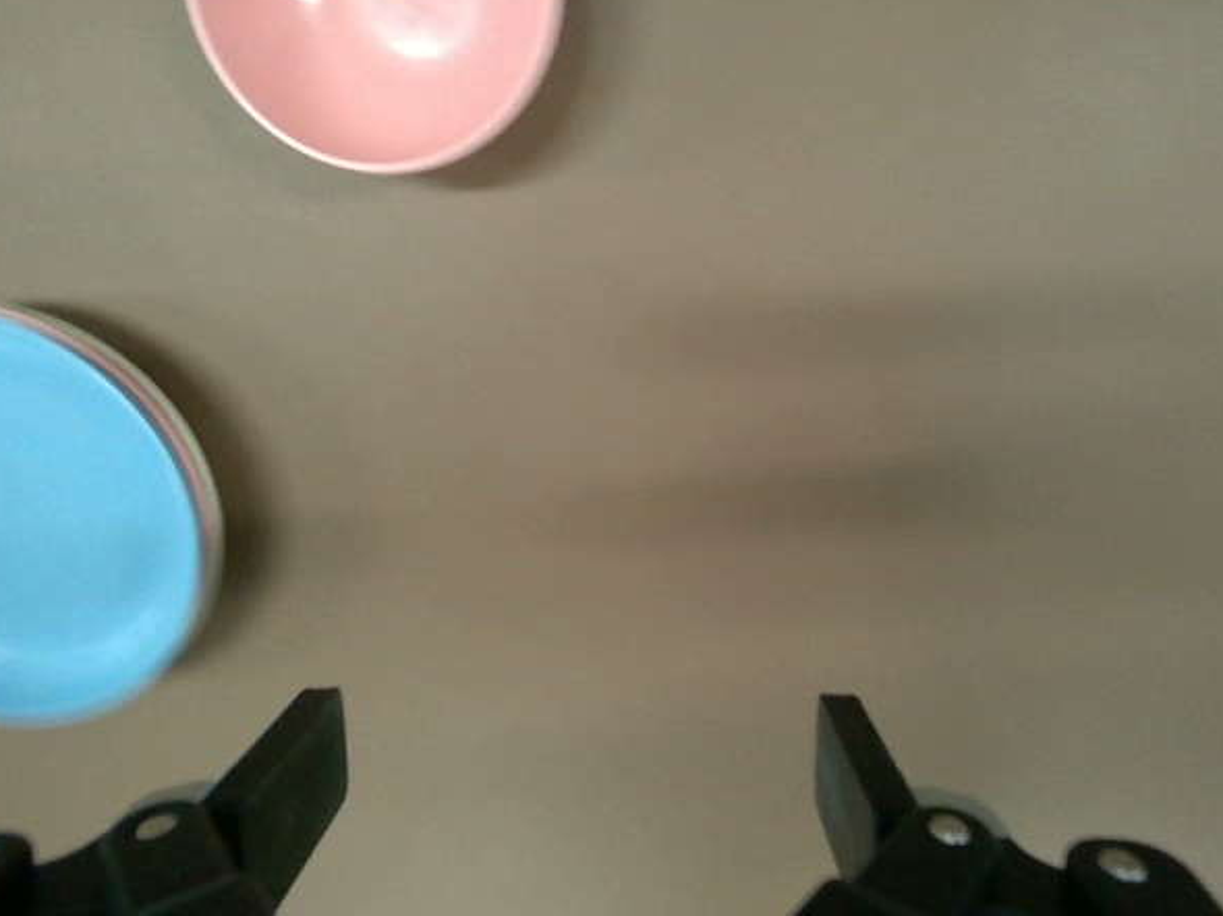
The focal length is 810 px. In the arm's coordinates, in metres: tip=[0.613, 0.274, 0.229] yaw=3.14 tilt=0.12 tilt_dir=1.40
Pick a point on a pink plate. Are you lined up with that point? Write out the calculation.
Pink plate: pixel (384, 44)
Where the gripper would land: (623, 436)
Error right in the image: about -0.099 m
Error up in the image: about 0.176 m
Image right, in the arm's axes = (cos(yaw), sin(yaw)) = (cos(3.14), sin(3.14)) = (-1.000, 0.002)
Image up, in the arm's axes = (-sin(yaw), cos(yaw)) = (-0.002, -1.000)
Move = error right * image right + error up * image up = -0.099 * (-1.000, 0.002) + 0.176 * (-0.002, -1.000) = (0.099, -0.176) m
Target = tip + move = (0.613, 0.274) + (0.099, -0.176) = (0.712, 0.098) m
Length of the move = sqrt(0.099^2 + (-0.176)^2) = 0.202 m
Lined up (within 0.02 m)? 0.202 >= 0.02, so no
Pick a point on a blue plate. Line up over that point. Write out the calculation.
Blue plate: pixel (94, 502)
Where the gripper would land: (623, 436)
Error right in the image: about -0.261 m
Error up in the image: about -0.029 m
Image right, in the arm's axes = (cos(yaw), sin(yaw)) = (cos(3.14), sin(3.14)) = (-1.000, 0.002)
Image up, in the arm's axes = (-sin(yaw), cos(yaw)) = (-0.002, -1.000)
Move = error right * image right + error up * image up = -0.261 * (-1.000, 0.002) + (-0.029) * (-0.002, -1.000) = (0.261, 0.028) m
Target = tip + move = (0.613, 0.274) + (0.261, 0.028) = (0.874, 0.302) m
Length of the move = sqrt(0.261^2 + 0.028^2) = 0.262 m
Lined up before the move (within 0.02 m)? 0.262 >= 0.02, so no
